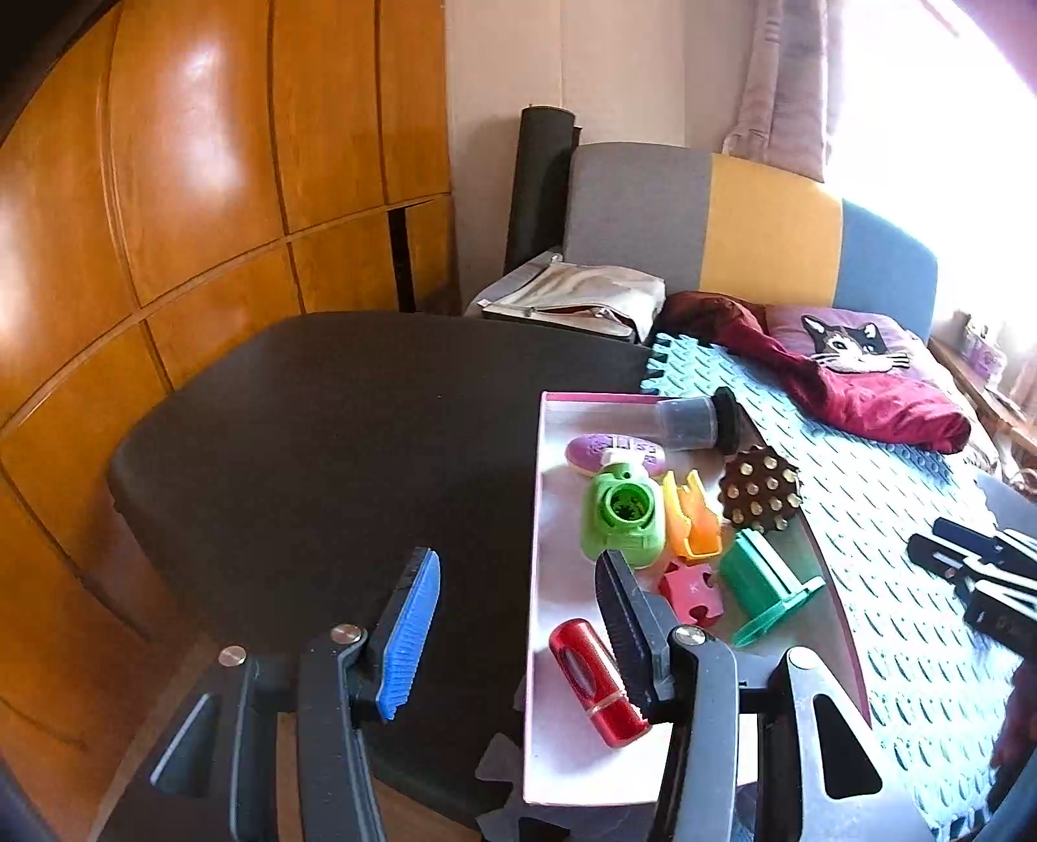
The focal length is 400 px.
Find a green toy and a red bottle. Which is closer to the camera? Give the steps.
Green toy: at (624, 515), depth: about 22.9 cm
Red bottle: at (584, 662), depth: about 16.4 cm
Depths: 16.4 < 22.9
Closer to the camera: red bottle
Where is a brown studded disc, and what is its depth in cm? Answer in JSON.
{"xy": [761, 498], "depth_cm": 23.4}
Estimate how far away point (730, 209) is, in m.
0.758
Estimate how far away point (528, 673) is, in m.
0.160
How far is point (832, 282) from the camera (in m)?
0.706
